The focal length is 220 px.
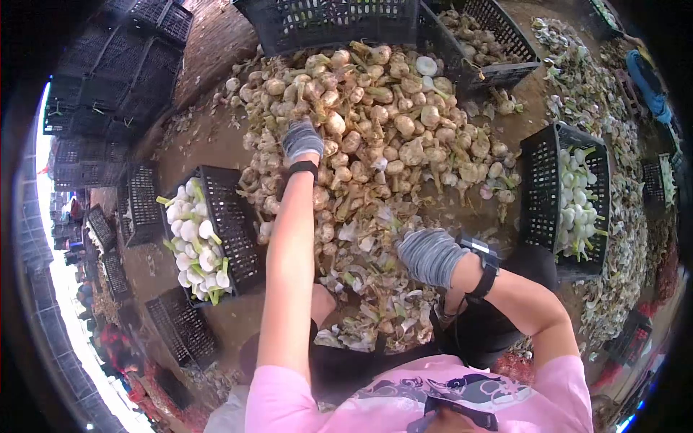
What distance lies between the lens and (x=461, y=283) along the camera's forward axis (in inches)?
10.24

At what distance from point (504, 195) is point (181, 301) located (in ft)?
4.22

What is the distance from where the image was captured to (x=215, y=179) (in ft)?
2.18

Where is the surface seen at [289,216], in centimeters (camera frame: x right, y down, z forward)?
(-10.0, -0.8, 32.6)

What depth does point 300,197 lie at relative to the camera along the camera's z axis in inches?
13.98

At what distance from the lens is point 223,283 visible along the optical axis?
1.815 ft

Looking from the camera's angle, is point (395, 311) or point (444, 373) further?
point (395, 311)

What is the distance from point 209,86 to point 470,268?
1.38m

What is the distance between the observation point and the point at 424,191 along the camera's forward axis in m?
0.68

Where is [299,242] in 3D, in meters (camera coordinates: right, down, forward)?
(-0.081, 0.030, 0.314)

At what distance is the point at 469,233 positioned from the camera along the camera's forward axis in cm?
68.2

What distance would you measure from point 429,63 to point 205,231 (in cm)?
81.1

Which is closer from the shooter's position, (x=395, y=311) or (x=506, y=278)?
(x=506, y=278)

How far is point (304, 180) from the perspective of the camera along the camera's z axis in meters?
0.38

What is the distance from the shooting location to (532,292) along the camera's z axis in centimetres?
23.0

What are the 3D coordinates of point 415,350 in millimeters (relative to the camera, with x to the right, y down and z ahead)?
(204, 442, 646)

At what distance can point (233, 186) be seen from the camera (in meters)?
0.76

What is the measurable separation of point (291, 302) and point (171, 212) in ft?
2.03

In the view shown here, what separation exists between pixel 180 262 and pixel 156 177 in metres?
0.83

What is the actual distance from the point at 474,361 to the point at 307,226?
740 millimetres
